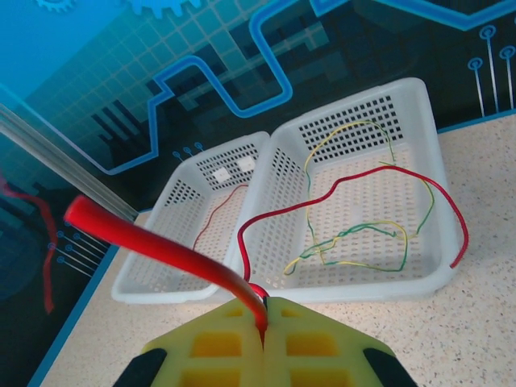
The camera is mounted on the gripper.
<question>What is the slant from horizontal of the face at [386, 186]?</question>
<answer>Roughly 0 degrees</answer>
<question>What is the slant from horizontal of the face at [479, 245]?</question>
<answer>Roughly 0 degrees</answer>
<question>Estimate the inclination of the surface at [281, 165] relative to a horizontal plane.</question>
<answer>Roughly 76 degrees</answer>
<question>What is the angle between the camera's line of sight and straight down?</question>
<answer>Roughly 56 degrees</answer>
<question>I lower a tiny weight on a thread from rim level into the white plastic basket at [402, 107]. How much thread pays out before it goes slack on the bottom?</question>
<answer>Roughly 99mm</answer>
